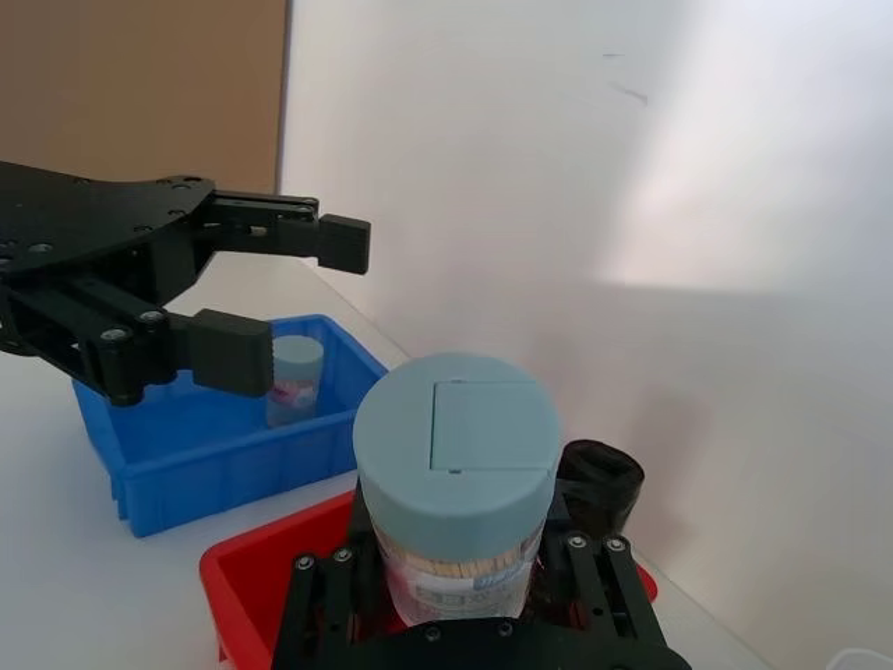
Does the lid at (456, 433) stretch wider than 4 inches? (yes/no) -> no
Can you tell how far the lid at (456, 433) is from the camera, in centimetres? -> Approximately 12.4 centimetres.
